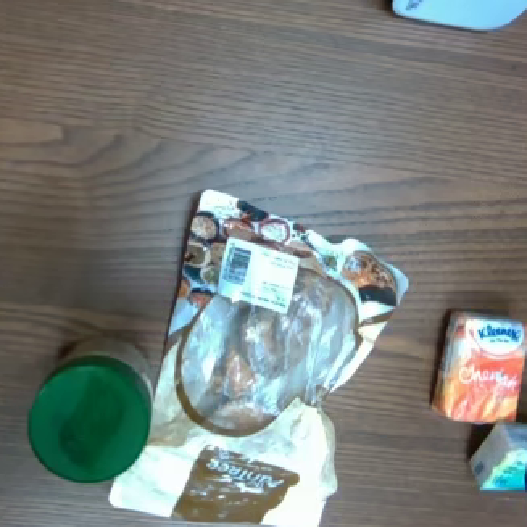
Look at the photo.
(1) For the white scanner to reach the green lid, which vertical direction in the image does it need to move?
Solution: Down
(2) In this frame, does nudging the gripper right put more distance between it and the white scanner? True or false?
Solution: False
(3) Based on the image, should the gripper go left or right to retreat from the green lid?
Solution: Right
